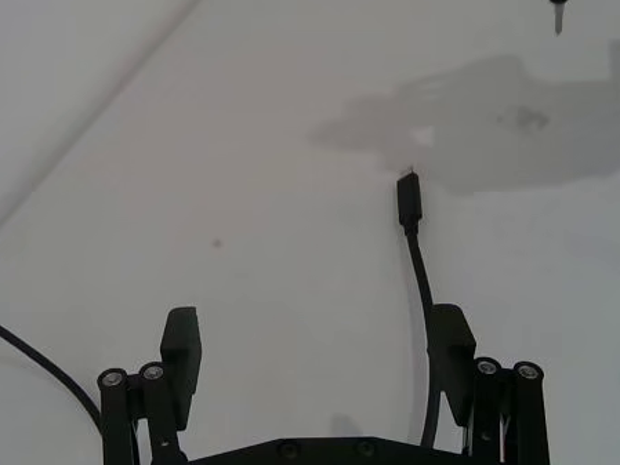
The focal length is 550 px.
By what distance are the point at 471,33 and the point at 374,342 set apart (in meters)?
0.229

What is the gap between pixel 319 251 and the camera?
288 mm

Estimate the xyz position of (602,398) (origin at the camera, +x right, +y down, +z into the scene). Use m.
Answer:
(0.117, 0.066, 0.215)

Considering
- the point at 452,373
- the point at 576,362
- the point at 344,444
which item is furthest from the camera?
the point at 576,362

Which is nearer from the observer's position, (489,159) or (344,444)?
(344,444)

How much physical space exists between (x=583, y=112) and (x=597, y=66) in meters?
0.041

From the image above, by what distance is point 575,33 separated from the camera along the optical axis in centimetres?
35.0

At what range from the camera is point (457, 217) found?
28.0 cm

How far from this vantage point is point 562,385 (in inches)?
8.69

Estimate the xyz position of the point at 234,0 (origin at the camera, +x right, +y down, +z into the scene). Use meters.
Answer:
(-0.063, -0.190, 0.453)

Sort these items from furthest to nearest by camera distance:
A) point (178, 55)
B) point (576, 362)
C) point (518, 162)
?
1. point (178, 55)
2. point (518, 162)
3. point (576, 362)

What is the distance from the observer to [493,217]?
276 millimetres

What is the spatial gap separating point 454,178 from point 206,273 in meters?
0.144

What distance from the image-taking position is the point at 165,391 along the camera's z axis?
0.461ft

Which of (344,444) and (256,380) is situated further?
(256,380)

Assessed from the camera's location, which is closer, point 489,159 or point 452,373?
point 452,373

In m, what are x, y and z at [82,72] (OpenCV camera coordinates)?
(-0.184, -0.129, 0.438)

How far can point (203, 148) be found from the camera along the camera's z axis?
353mm

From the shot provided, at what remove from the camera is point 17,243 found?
0.341 metres

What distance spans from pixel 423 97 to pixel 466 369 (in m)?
0.228

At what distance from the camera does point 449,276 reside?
0.261 metres

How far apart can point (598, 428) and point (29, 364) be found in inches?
10.97

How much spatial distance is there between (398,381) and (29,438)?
18.8cm
